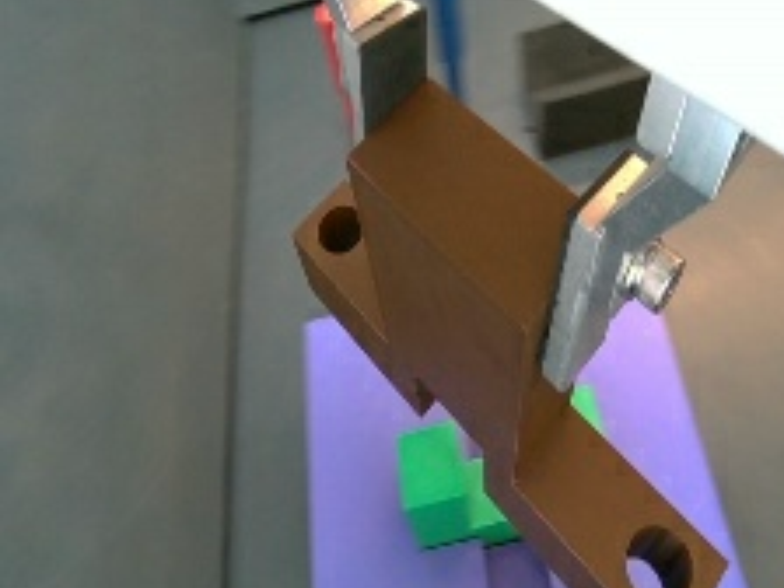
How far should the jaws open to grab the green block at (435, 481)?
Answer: Somewhere near 3.4 centimetres.
